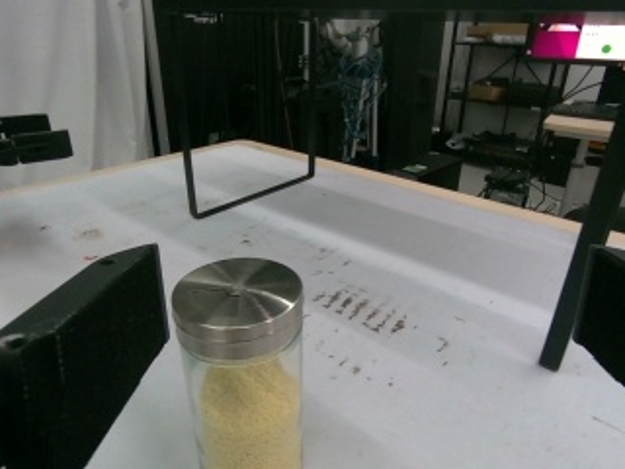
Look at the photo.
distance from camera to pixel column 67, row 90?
Approximately 159 centimeters
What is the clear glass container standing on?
A white-topped table
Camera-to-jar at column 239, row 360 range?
Approximately 15 centimeters
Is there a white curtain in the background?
Yes, on the left
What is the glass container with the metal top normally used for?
Storing and dispensing seasoning
